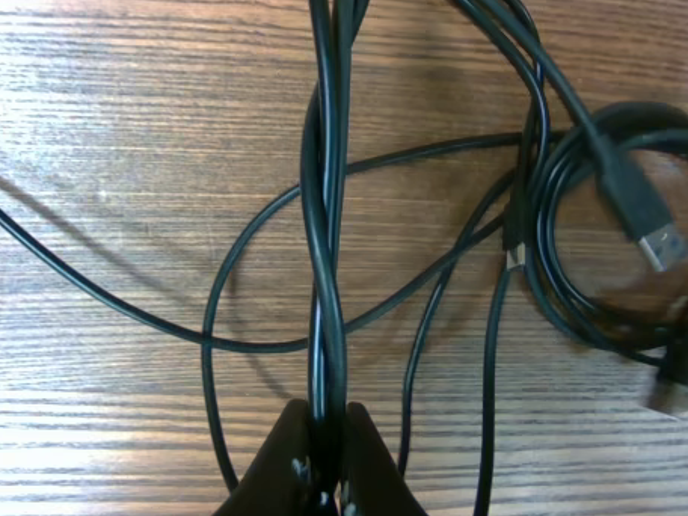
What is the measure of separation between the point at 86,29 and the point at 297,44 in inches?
2.64

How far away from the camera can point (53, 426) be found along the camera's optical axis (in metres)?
0.174

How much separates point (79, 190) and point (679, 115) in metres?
0.215

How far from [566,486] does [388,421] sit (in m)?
0.089

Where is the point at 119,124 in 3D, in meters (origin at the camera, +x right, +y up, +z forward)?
(-0.074, 0.044, 0.158)

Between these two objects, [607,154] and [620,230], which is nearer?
[607,154]

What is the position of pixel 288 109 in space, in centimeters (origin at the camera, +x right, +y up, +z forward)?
(-1.9, 5.1, 16.6)

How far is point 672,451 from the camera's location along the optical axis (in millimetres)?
221

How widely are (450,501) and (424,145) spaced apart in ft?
0.485

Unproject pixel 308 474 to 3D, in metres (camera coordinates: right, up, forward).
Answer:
(-0.006, -0.034, 0.077)

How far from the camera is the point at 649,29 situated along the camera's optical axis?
0.594ft

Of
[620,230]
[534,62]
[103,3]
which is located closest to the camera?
[103,3]

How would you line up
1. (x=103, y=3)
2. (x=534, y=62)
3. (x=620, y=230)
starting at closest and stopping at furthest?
1. (x=103, y=3)
2. (x=534, y=62)
3. (x=620, y=230)

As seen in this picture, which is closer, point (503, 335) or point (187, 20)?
point (187, 20)

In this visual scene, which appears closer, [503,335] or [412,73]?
[412,73]

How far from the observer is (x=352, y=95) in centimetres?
16.8

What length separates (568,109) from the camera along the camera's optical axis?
0.568ft

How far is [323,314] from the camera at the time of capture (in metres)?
0.084

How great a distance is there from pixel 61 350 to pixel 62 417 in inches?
1.01

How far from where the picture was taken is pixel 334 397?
0.085 meters

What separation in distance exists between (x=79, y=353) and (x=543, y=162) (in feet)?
0.587

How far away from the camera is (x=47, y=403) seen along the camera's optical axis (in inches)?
6.78

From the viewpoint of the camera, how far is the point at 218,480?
7.44 inches
